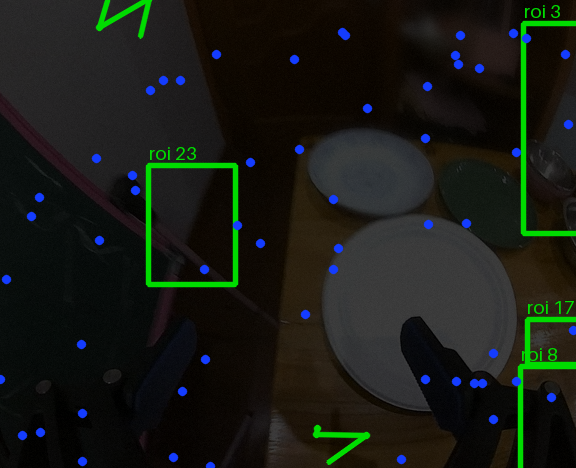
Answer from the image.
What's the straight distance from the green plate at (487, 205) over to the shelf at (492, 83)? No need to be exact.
52cm

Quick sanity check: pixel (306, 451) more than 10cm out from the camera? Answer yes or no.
Yes

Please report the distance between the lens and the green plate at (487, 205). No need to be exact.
33cm

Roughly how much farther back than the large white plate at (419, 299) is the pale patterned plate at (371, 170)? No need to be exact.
12cm

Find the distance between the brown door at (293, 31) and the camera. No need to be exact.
97cm

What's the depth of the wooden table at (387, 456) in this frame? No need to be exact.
18cm

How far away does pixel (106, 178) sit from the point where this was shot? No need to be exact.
65cm

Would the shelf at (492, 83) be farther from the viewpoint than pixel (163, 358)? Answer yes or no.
Yes

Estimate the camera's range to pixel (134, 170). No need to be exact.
77cm

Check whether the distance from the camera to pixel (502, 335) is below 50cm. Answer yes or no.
Yes

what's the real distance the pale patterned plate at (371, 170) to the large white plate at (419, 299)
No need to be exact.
21cm

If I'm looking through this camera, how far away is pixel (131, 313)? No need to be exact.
38cm

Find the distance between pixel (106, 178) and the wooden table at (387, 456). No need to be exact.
84cm

